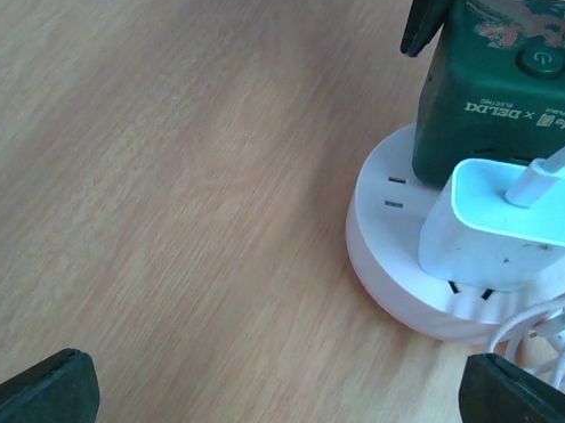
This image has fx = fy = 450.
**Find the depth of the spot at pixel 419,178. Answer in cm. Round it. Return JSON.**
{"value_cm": 19}

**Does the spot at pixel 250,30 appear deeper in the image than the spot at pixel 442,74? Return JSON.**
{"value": true}

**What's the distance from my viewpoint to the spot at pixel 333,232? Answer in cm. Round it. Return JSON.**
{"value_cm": 22}

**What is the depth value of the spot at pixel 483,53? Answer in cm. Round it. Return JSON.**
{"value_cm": 15}

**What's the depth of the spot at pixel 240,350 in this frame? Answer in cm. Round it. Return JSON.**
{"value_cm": 20}

